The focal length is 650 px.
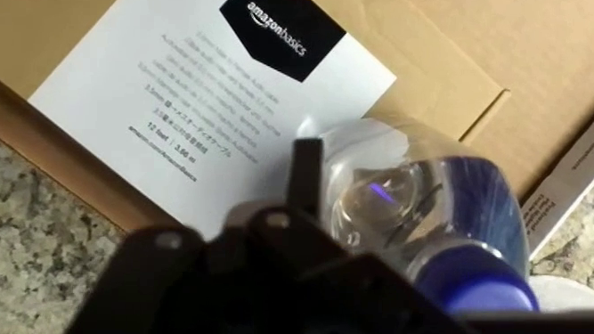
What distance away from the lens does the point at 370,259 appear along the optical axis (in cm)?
10.1

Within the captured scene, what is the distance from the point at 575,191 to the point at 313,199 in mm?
254

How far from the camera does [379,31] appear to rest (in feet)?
1.059

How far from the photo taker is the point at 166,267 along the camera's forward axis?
0.108m

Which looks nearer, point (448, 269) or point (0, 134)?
point (448, 269)

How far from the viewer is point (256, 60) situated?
1.058 ft

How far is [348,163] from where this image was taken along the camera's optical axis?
25.9 centimetres

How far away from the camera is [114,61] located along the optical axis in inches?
12.54

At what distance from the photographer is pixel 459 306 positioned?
0.160 meters

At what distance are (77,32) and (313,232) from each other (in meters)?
0.236

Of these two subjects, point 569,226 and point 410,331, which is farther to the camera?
point 569,226

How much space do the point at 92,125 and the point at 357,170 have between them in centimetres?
14.6

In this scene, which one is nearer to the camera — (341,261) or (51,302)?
(341,261)

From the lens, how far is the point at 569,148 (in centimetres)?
36.6

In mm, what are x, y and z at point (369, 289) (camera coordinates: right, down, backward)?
(10, 17, -94)

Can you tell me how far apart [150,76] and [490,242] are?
19.5 cm

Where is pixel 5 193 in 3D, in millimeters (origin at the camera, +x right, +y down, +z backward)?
(-151, 13, -359)
